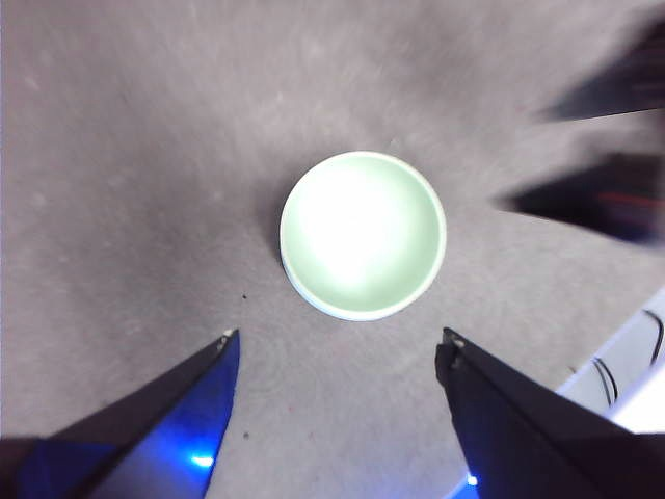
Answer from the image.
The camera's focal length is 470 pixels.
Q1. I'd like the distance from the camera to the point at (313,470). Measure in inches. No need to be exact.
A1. The camera is 16 inches from the point at (313,470).

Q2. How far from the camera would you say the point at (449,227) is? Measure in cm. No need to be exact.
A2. About 51 centimeters.

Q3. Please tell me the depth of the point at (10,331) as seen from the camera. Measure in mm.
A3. The depth is 415 millimeters.

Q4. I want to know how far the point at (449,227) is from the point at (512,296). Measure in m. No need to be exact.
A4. About 0.10 meters.

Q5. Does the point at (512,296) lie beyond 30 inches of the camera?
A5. No.

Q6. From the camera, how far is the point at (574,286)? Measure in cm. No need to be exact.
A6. It's roughly 50 centimeters from the lens.

